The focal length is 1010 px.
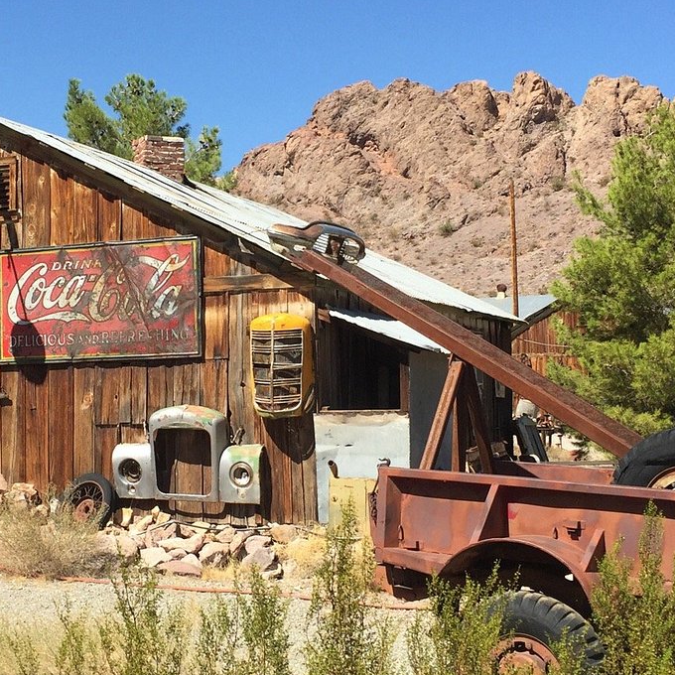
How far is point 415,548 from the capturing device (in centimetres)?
643

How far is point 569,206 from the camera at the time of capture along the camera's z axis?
3177 inches

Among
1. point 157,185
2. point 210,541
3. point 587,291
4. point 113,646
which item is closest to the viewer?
point 113,646

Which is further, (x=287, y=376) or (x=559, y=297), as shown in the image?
(x=559, y=297)

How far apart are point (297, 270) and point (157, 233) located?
243cm

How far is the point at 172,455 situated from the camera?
13985 millimetres

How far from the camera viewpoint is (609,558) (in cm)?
498

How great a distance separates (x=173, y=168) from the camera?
18.7 meters

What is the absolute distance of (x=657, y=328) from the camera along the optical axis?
61.2 feet

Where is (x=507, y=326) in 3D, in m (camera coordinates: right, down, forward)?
(3.44, -0.24, 20.79)

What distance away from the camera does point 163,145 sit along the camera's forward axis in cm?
1874

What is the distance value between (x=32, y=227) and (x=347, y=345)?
5126 mm

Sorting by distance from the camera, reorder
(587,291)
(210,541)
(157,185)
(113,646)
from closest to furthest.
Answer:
(113,646) < (210,541) < (157,185) < (587,291)

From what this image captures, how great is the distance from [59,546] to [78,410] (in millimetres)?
3372

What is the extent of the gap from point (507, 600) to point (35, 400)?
35.5ft

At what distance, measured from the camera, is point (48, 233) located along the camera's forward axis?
14.9m

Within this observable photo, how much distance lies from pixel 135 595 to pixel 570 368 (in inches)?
622

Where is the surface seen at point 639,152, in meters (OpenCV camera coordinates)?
(5.63, -3.47, 19.26)

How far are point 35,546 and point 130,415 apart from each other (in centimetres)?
322

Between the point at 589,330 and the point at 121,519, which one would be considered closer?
the point at 121,519

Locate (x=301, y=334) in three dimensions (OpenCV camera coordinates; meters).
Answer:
(-0.47, -0.05, 12.93)

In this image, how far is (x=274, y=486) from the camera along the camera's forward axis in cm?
1346
